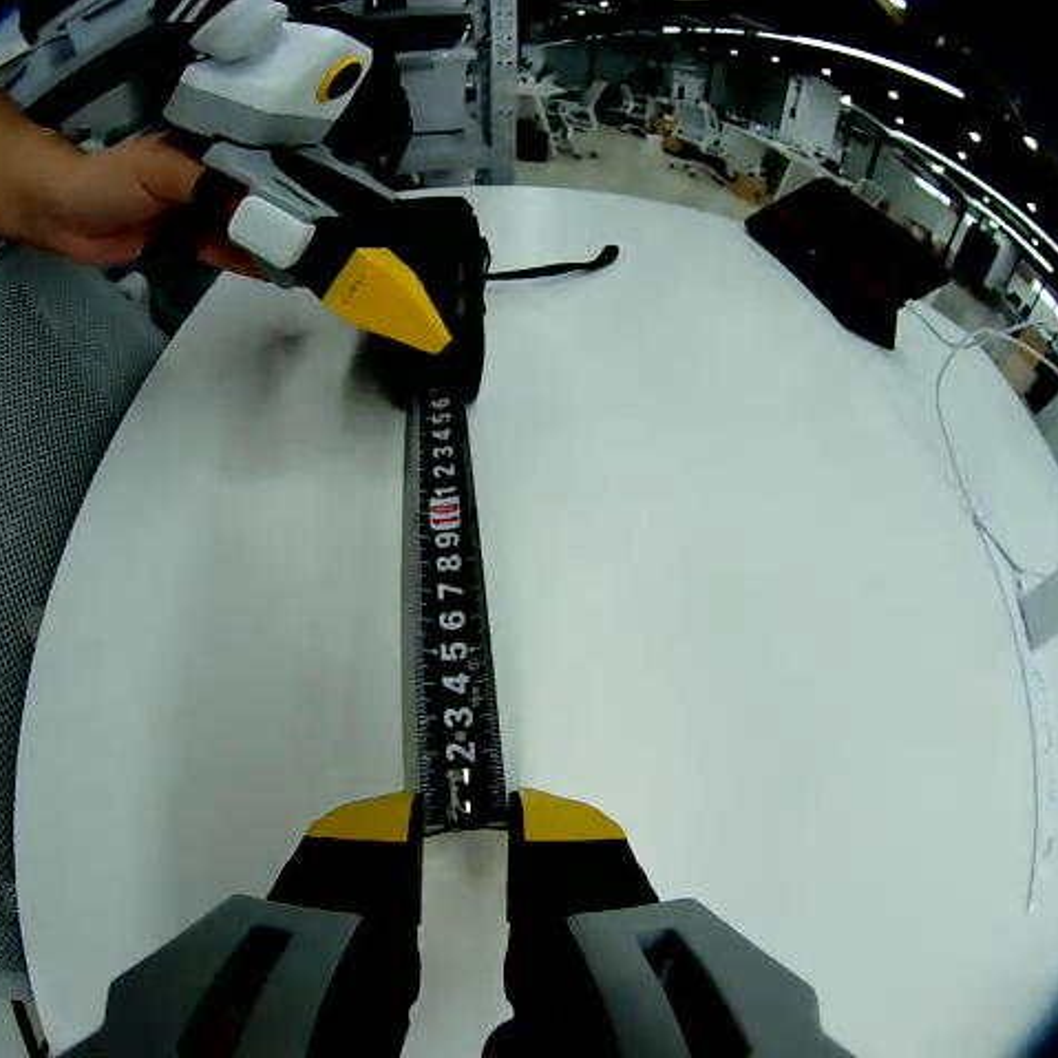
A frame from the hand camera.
What's the grasp width for the black tape measure at (453, 676)? Say it as you would aloud.
Two centimetres
Depth reading at the black tape measure at (453, 676)? Say it as you would aloud.
Twelve centimetres
